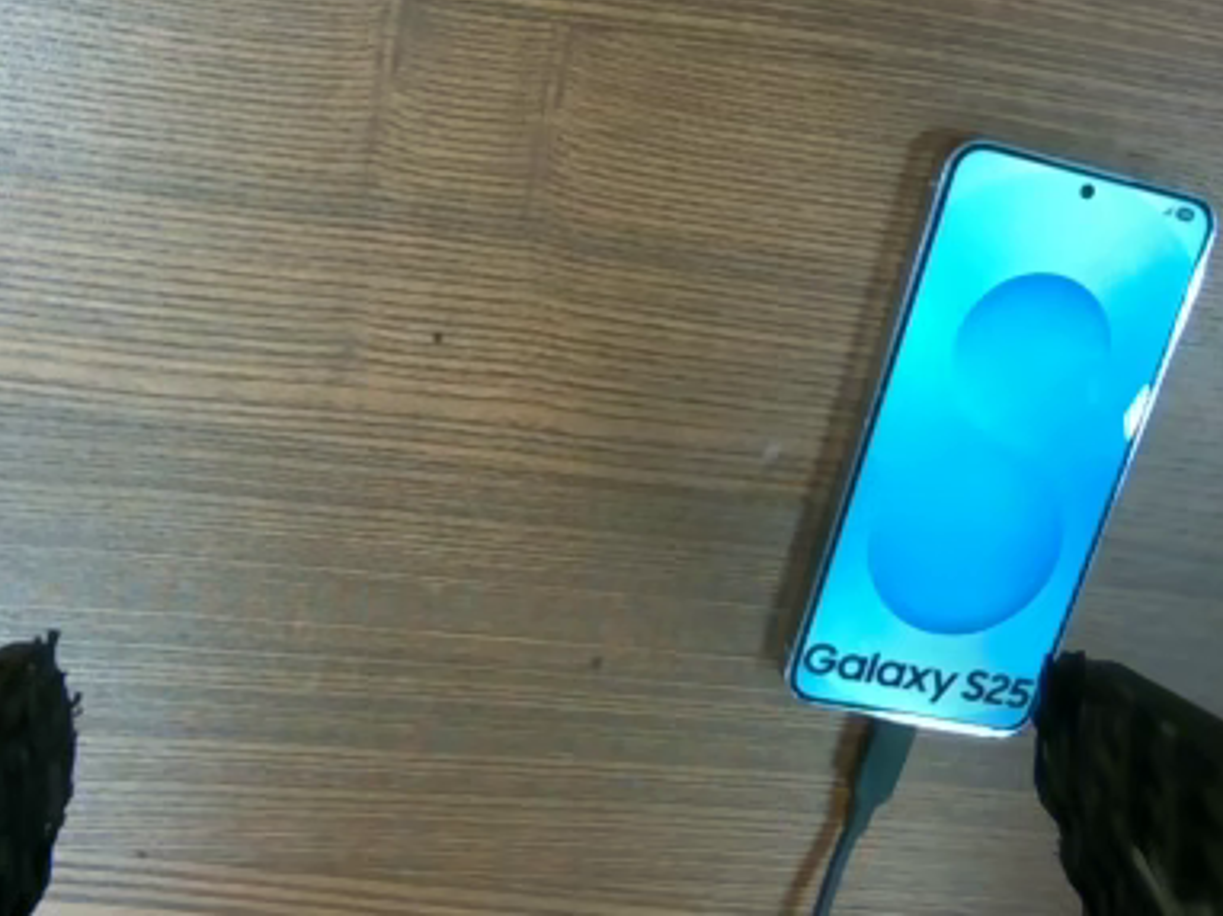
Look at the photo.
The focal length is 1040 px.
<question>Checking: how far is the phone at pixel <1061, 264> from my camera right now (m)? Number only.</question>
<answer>0.244</answer>
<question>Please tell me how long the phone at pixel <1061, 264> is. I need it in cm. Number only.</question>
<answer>14.4</answer>
